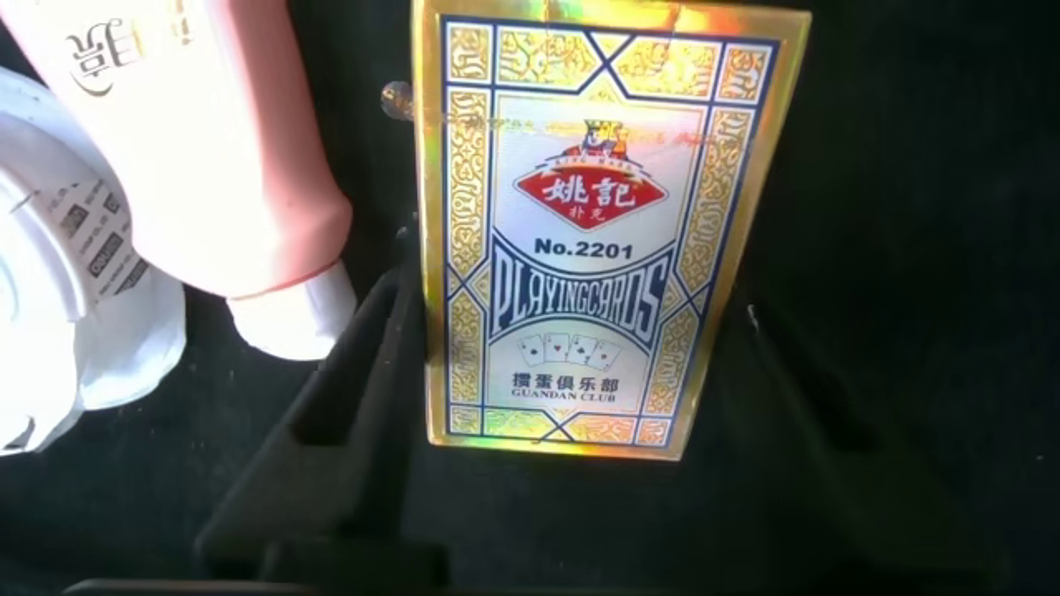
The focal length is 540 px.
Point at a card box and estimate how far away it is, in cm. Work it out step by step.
Pixel: (590, 232)
Endpoints: (421, 215), (745, 235)
Size in the image = sqrt((745 - 421)^2 + (235 - 215)^2) = 325 px
True size: about 6.0 cm
Distance from the camera = focal length * true size / size in the image = 540 * 6.0 / 325 = 10.0 cm
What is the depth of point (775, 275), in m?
0.123
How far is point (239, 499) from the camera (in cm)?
7.2
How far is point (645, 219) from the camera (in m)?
0.098
